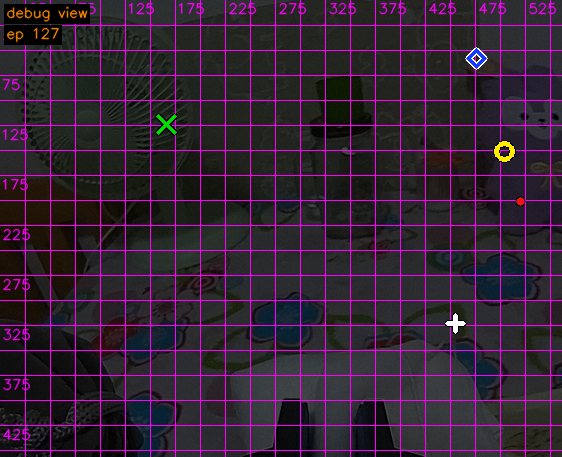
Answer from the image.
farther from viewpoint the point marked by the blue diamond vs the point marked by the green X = point marked by the blue diamond
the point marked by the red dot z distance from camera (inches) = 20
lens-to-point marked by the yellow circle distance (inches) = 20
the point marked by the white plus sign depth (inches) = 16
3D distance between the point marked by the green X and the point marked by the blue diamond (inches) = 16
